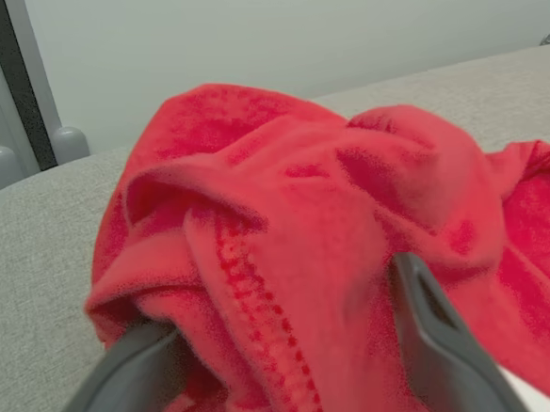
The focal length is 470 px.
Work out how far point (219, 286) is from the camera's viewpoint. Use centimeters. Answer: about 8.2 centimeters
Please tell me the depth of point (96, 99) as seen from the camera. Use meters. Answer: about 0.595 meters
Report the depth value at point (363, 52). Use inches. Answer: about 30.6 inches
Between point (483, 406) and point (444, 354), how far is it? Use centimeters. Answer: about 1.1 centimeters
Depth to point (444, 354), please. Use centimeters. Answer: about 7.4 centimeters
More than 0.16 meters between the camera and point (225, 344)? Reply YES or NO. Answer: NO
